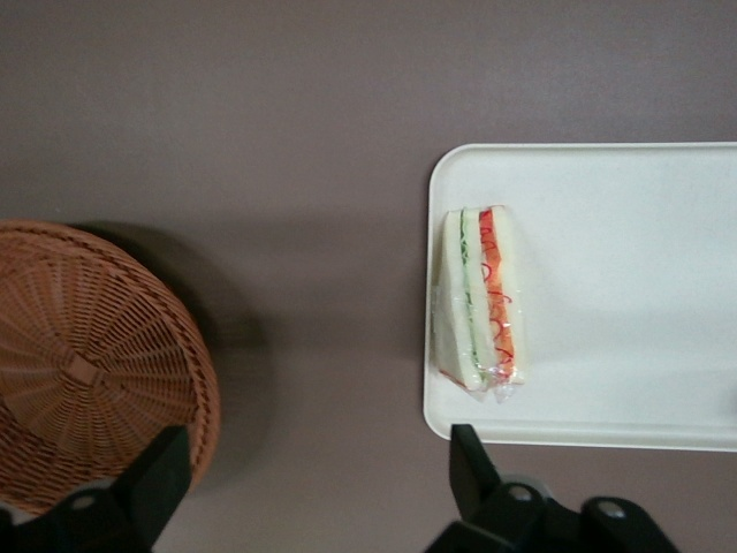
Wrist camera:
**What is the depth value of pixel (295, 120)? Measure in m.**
0.362 meters.

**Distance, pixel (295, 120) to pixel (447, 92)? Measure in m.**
Approximately 0.123 meters.

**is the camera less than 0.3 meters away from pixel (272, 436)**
no

